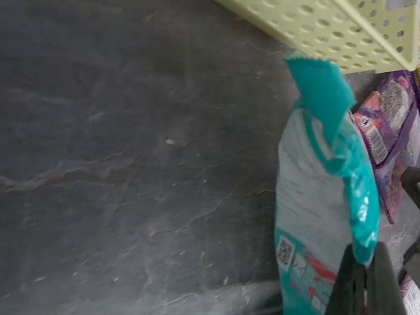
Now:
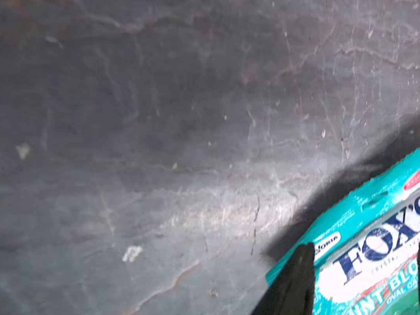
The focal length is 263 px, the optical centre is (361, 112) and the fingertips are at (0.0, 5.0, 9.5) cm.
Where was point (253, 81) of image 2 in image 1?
[160, 231]
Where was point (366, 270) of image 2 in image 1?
out of view
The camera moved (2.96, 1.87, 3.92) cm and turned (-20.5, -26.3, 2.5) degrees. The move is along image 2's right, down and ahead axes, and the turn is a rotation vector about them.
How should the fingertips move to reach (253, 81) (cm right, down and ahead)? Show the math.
Same point in image 1: (160, 231)
Lens distortion: small
Without the rotation = (160, 231) rotated by (20.5, 26.3, -2.5) degrees = (320, 121)
Shift in x = 320 - 253 = 67 px
Pixels from centre = 320 - 361 = -41 px
Depth = (focal length · move right - pixels from centre · move ahead) / shift = (263 · 2.96 - (-41) · 3.92) / 67 = (778.48 - (-160.72)) / 67 = 939.2 / 67 = 14.0 cm
Right of the camera = (x - centre x) · depth / focal length = (253 - 361) · 14.0 / 263 = -5.7 cm
Down from the camera = (y - centre y) · depth / focal length = (81 - 112) · 14.0 / 263 = -1.7 cm
Offset = (right, down, depth) - fingertips = (-5.7, -1.7, 14.0) - (0.0, 5.0, 9.5) = (-5.7, -6.7, 4.5) cm
Between the fingers? no
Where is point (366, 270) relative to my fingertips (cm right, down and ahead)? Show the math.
Same point in image 1: out of view, so can't triangulate
Estimated depth ≈ 16.3 cm
Right of the camera ≈ 0.3 cm
Down from the camera ≈ 9.2 cm
Offset = (right, down, depth) - fingertips = (0.3, 9.2, 16.3) - (0.0, 5.0, 9.5) = (0.3, 4.2, 6.8) cm
Between the fingers? no
